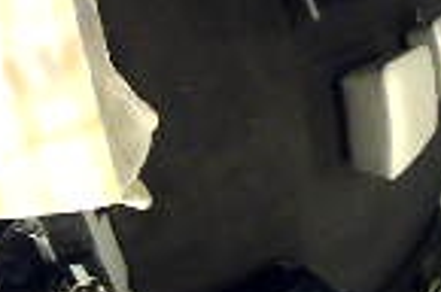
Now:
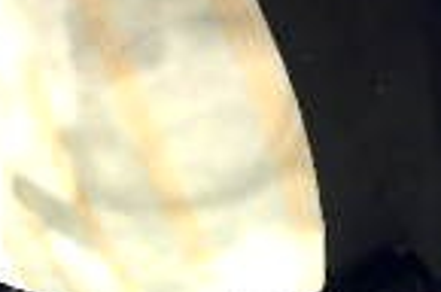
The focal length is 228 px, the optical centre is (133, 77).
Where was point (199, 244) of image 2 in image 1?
[35, 144]
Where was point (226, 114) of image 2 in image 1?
[53, 63]
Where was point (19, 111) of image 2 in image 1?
out of view
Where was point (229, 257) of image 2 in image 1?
[53, 155]
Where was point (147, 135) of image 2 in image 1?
[15, 72]
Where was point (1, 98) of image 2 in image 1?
out of view
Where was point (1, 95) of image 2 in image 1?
out of view
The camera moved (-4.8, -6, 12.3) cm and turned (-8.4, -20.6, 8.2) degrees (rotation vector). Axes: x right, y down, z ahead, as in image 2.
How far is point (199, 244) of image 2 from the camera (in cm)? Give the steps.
Match in image 1: (35, 144)
Lens distortion: too large to triangulate
Estimated depth ≈ 11.5 cm
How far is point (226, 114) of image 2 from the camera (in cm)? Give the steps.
Match in image 1: (53, 63)
Lens distortion: too large to triangulate
Estimated depth ≈ 10.9 cm
